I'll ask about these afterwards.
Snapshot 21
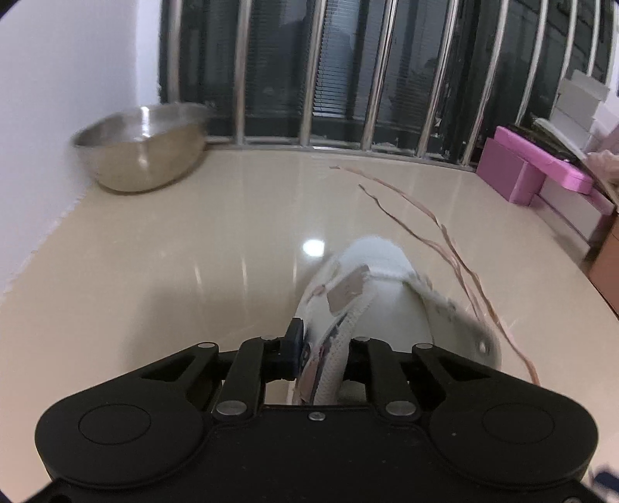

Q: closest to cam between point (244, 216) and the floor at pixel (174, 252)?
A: The floor at pixel (174, 252) is in front.
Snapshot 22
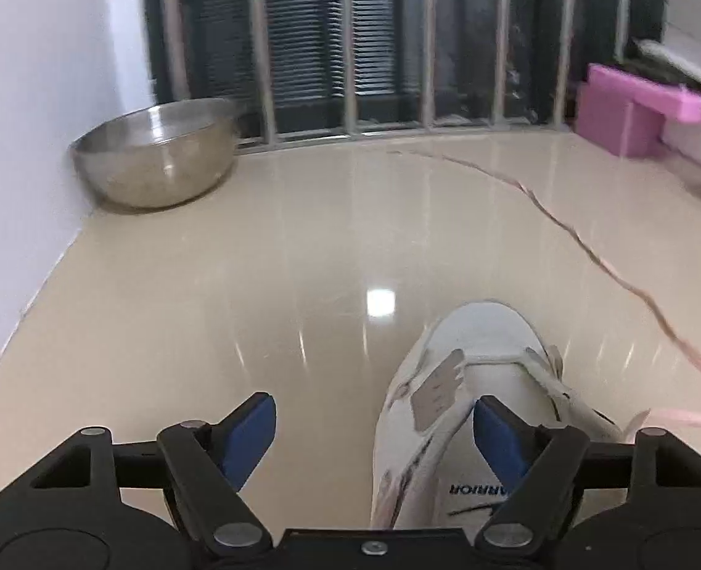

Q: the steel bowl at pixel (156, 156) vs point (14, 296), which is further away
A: The steel bowl at pixel (156, 156) is further away.
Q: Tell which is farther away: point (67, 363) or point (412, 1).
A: Point (412, 1) is more distant.
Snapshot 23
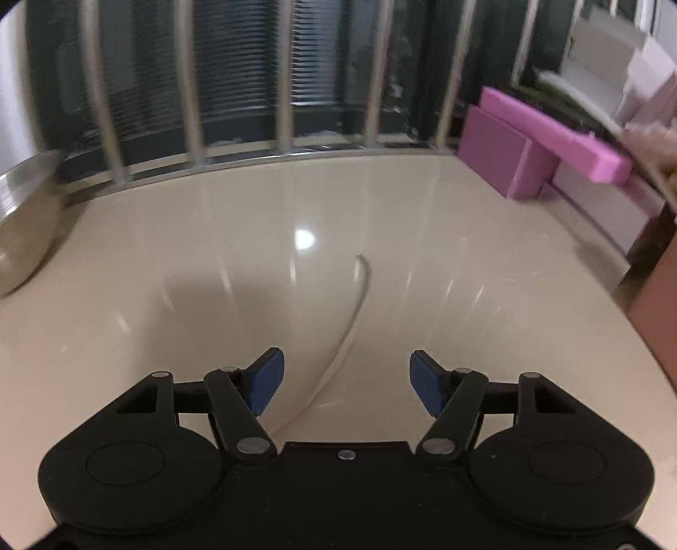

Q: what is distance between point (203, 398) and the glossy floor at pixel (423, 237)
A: Roughly 9.7 inches.
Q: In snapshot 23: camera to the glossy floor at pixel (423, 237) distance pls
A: It's about 11.3 inches away.
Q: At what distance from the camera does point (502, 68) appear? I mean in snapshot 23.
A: Roughly 16.4 inches from the viewpoint.
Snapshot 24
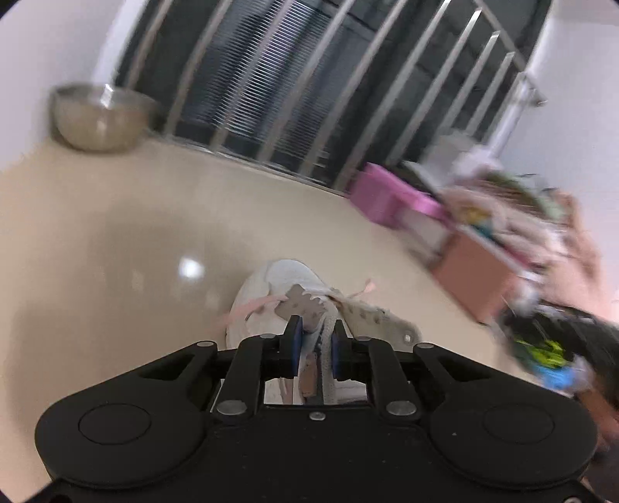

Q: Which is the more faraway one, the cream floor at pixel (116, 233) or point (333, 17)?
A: Point (333, 17) is the more distant one.
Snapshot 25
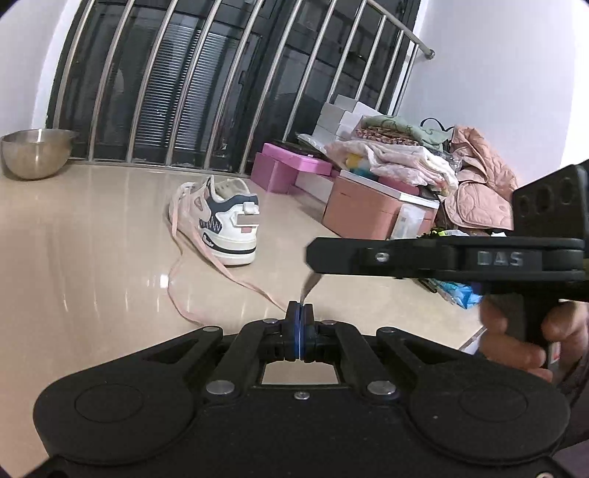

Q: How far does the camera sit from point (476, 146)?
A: 32.3 inches from the camera.
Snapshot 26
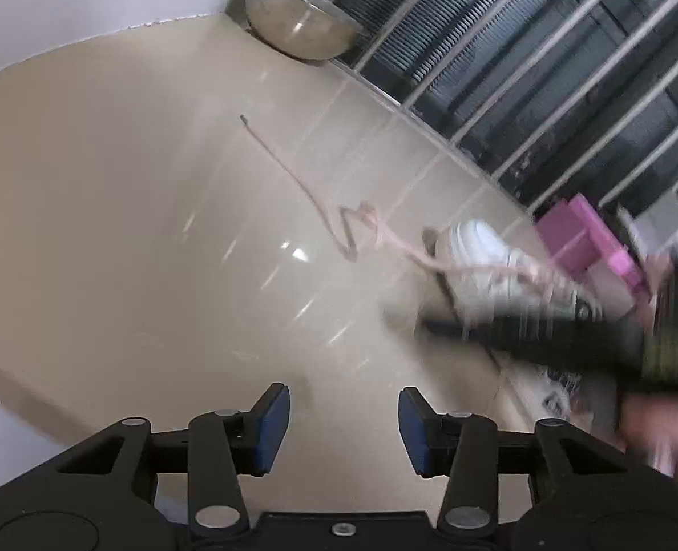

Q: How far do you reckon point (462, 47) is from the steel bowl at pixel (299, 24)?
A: Roughly 13.8 inches in a straight line.
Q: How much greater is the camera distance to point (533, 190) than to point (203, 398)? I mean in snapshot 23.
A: 11.9 inches, approximately.
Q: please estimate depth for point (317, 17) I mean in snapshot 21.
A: Around 15.2 inches.
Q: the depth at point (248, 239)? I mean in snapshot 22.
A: Depth: 18.1 inches.
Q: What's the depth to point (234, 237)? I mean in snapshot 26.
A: About 10.5 inches.
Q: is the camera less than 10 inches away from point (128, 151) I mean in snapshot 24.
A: no
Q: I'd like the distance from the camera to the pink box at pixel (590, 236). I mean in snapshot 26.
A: Close to 30.6 inches.
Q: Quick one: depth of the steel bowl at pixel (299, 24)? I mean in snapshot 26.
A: Its depth is about 22.5 inches.
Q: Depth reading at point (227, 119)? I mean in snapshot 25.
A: It's roughly 32.7 inches from the lens.
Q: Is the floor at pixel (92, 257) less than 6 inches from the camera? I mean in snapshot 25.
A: no
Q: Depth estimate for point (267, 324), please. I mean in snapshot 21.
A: Approximately 9.0 inches.
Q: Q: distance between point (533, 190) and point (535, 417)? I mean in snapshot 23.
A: Around 16.6 inches, point to point.
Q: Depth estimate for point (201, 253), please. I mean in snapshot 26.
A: Close to 9.4 inches.
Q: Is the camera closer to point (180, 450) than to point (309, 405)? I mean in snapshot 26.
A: yes
